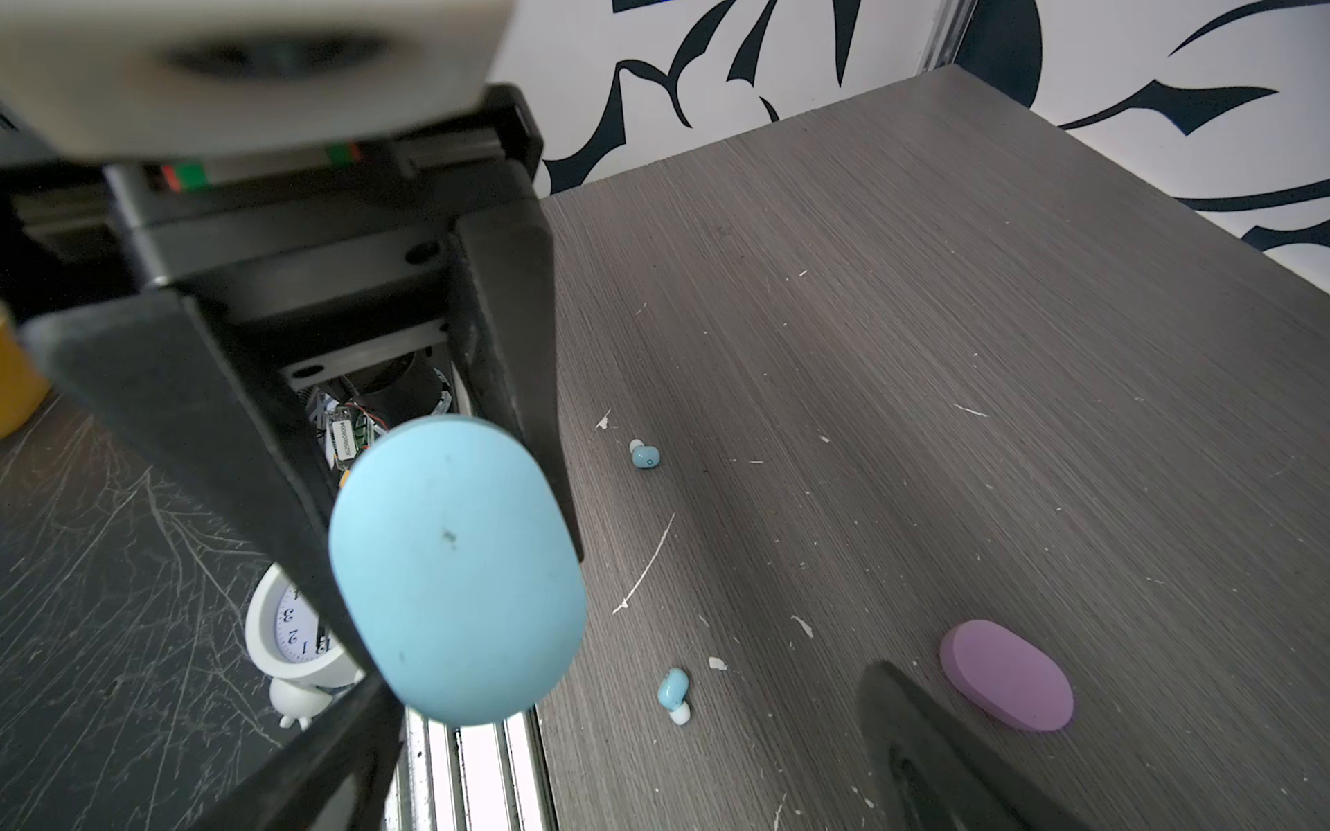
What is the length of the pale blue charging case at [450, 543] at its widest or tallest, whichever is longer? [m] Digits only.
0.061
